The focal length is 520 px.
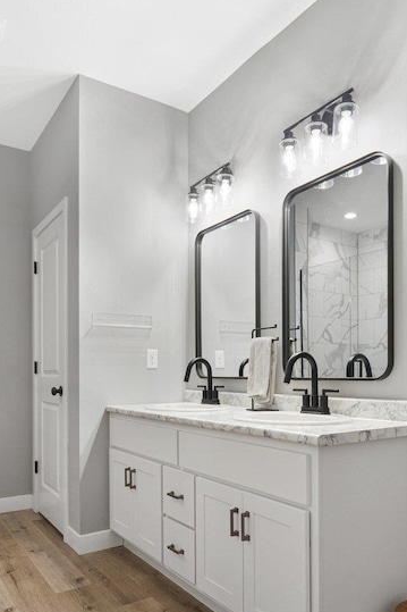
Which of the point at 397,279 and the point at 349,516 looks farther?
the point at 397,279

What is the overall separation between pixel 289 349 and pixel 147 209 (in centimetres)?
135

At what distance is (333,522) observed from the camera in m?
1.48

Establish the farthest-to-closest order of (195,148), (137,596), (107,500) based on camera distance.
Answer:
(195,148) → (107,500) → (137,596)

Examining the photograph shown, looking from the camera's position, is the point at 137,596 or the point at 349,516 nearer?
the point at 349,516

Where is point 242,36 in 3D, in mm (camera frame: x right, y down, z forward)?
(195, -1294, 2813)

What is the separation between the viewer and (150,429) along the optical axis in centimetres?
246

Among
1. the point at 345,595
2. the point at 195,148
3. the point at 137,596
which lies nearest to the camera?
the point at 345,595

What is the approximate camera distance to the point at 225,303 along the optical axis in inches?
117

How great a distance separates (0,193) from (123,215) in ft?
4.44

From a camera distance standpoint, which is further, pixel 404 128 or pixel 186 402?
pixel 186 402

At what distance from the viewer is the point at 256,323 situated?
2.69 meters

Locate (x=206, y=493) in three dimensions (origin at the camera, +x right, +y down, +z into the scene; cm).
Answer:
(1, 75, 197)

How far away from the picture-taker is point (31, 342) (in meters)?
3.94

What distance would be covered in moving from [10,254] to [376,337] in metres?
2.91

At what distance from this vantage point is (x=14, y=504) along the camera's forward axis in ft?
12.0

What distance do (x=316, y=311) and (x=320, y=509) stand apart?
1.07 metres

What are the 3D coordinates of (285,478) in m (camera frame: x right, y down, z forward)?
(0.26, 0.56, 1.59)

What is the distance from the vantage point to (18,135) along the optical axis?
13.0 ft

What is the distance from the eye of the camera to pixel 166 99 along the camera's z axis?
3.39m

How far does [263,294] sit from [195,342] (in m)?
0.69

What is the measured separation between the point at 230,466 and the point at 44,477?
2103 mm

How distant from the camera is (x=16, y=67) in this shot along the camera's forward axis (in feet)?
10.2
